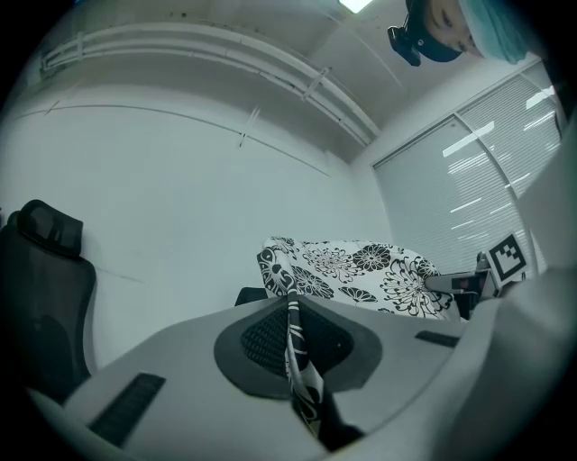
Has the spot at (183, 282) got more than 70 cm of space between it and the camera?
No.

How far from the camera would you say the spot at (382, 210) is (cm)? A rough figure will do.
It's 107 cm away.

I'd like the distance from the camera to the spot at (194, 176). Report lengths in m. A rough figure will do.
Depth: 0.57 m.

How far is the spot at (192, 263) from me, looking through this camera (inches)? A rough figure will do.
It's about 19 in away.

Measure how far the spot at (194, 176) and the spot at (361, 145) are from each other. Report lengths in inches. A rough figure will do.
About 61 in, straight-line.

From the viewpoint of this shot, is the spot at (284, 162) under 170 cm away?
Yes.

